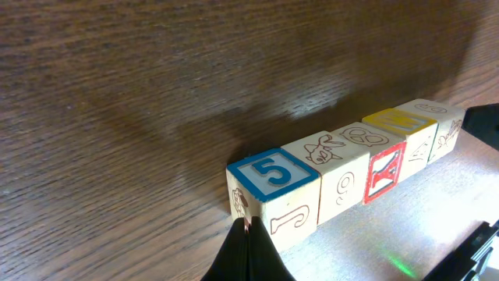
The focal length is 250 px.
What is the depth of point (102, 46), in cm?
7.5
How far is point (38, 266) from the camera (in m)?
0.09
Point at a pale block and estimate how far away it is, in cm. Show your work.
Pixel: (335, 156)
Opposite edges: (317, 132), (351, 205)
Size in pixels = sqrt((351 - 317)^2 + (205 - 132)^2) = 81 px
Actual size: about 3.9 cm
Depth = focal length * actual size / size in pixels = 250 * 3.9 / 81 = 12.0 cm
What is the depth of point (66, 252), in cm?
9.2
